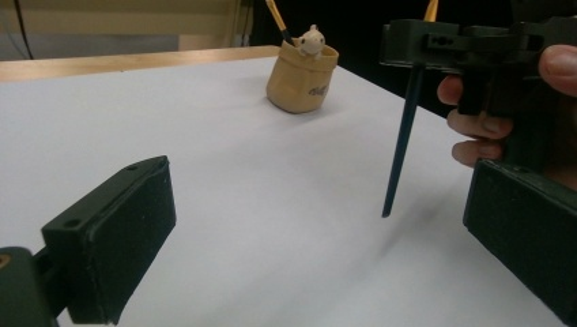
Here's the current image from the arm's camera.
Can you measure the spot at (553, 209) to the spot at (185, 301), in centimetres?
16.6 cm
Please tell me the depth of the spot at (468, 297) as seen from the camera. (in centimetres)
21.4 cm
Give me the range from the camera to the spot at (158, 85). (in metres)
0.355 m
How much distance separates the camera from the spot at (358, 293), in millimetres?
194 mm
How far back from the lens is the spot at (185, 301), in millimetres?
164 mm
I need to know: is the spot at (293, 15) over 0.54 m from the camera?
yes
